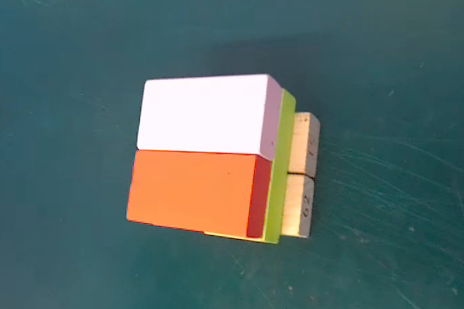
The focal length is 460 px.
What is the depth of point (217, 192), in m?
0.178
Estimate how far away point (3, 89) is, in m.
0.325
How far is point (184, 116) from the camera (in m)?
0.189
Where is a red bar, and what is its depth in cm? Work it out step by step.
Pixel: (216, 158)
Opposite edges: (193, 230), (205, 153)
Size in pixels = sqrt((205 - 193)^2 + (230 - 153)^2) = 78 px
Physical size ≈ 2.9 cm
Depth = focal length * physical size / size in pixels = 460 * 2.9 / 78 = 17.1 cm
